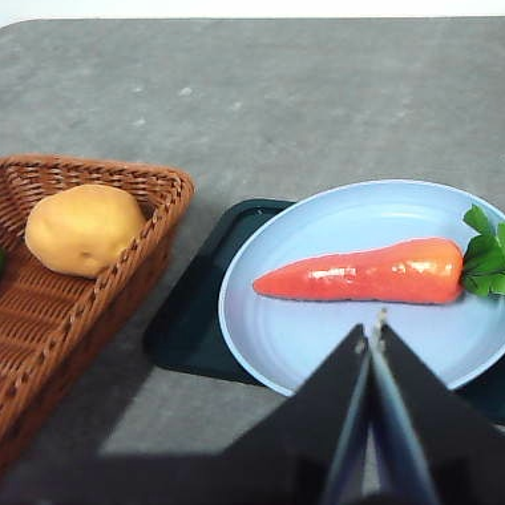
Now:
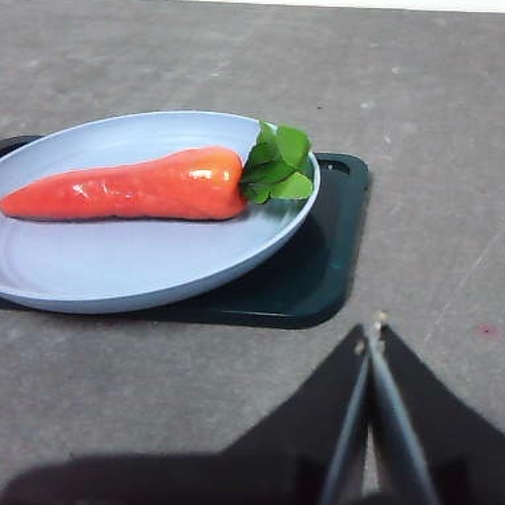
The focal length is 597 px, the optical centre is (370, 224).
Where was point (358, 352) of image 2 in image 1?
on the gripper
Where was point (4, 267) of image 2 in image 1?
[269, 352]
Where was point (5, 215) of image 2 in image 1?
[259, 295]
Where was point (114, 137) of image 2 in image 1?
[334, 209]
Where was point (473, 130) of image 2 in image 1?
out of view
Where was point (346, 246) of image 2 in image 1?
out of view
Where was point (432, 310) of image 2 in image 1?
out of view
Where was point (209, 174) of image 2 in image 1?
[434, 268]
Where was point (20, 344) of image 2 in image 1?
hidden
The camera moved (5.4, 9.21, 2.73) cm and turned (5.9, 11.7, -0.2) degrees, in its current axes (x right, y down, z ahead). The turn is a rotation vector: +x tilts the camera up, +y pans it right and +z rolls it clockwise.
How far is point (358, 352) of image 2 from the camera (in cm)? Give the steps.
In image 1: it moves with the camera, so can't triangulate
Estimated depth ≈ 11.1 cm
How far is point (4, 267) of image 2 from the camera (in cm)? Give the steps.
In image 1: (269, 352)
Lens distortion: small
With the camera's turn undone = (269, 352) rotated by (-5.9, -11.7, 0.2) degrees = (131, 427)
Parallax in y = 427 − 267 = 160 px
Pixels from centre = 427 − 224 = 203 px
Depth = (focal length × move down − pixels from centre × move ahead) ÷ parallax = (597 × 9.21 − 203 × 2.73) ÷ 160 = (5498.37 − 554.19) ÷ 160 = 4944.18 ÷ 160 = 30.9 cm
